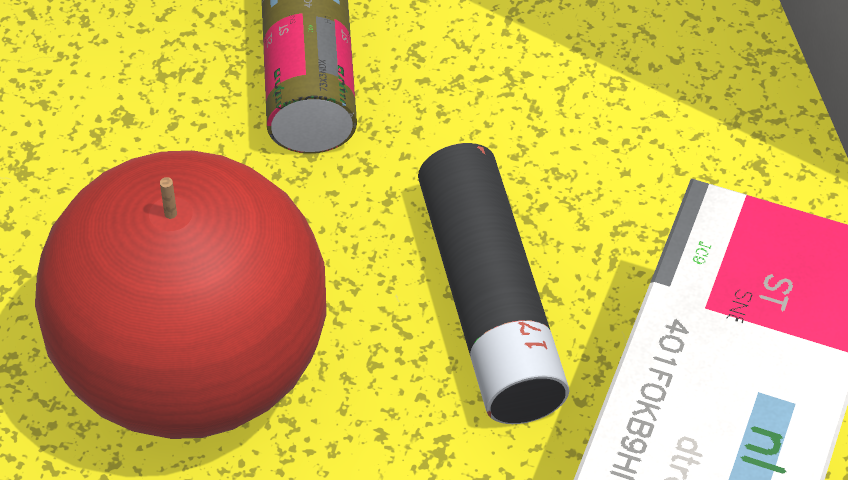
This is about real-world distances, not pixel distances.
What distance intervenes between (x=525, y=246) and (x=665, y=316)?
0.212 ft

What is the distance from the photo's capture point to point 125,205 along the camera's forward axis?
1.411ft

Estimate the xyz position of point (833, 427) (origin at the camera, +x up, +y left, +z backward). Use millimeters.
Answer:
(-37, -80, -420)

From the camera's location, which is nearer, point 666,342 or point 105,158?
point 666,342

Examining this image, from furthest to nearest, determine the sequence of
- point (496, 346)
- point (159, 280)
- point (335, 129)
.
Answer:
1. point (335, 129)
2. point (496, 346)
3. point (159, 280)

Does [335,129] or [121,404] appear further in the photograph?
[335,129]

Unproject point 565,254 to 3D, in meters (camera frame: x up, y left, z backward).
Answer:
(-0.003, -0.032, -0.492)

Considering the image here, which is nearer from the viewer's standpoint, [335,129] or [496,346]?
[496,346]

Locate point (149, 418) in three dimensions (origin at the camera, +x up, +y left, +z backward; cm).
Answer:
(-3.6, 5.5, -43.3)

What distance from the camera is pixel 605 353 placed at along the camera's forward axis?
475 mm

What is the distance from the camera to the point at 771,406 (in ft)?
1.387

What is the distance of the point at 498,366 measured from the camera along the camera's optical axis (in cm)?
45.3

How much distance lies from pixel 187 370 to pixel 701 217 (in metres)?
0.112

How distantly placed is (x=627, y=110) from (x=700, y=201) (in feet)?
0.226

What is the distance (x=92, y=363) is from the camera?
1.402 ft

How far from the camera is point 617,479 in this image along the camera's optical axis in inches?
16.24

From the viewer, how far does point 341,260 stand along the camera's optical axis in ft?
1.608

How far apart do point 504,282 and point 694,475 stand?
7.1cm

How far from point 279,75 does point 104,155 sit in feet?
0.153

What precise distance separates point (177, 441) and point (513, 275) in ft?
0.265

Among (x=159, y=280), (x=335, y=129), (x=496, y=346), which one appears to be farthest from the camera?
(x=335, y=129)

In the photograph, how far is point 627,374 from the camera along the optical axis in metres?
0.427

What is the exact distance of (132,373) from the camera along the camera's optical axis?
16.72 inches
